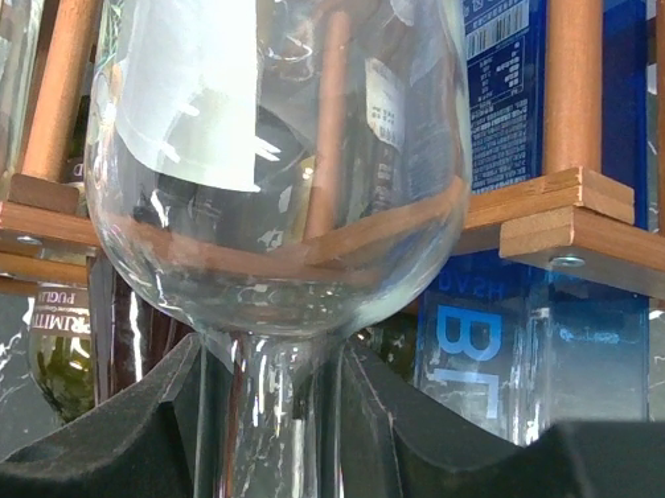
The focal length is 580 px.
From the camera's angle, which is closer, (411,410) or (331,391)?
(411,410)

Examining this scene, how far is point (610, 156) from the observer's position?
0.712 feet

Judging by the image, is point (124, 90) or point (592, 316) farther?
point (592, 316)

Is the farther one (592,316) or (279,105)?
(592,316)

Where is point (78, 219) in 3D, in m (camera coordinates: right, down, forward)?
(-0.079, -0.009, 0.171)

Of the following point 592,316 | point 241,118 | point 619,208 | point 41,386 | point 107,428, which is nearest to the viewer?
point 107,428

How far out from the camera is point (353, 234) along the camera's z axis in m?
0.117

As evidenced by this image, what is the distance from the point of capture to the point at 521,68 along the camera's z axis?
8.13 inches

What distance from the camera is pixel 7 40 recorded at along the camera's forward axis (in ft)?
0.661

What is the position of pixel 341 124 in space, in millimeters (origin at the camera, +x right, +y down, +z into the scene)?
(2, -25, 117)

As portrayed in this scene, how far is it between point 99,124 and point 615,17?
0.204 meters

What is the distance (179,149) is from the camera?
11.2 centimetres

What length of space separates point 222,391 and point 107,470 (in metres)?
0.067

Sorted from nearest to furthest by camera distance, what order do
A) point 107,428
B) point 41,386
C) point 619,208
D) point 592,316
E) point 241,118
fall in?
point 107,428 → point 241,118 → point 619,208 → point 592,316 → point 41,386

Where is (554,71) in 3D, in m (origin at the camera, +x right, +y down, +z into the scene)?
(0.054, -0.043, 0.147)

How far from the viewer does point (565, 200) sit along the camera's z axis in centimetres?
13.0

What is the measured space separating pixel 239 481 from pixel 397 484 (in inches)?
2.52

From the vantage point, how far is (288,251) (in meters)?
0.114

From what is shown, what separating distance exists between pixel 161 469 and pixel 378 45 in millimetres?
92

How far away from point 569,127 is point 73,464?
0.415 feet

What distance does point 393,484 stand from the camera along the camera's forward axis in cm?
7.2

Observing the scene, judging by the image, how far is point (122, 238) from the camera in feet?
0.379

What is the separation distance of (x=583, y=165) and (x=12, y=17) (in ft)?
0.657
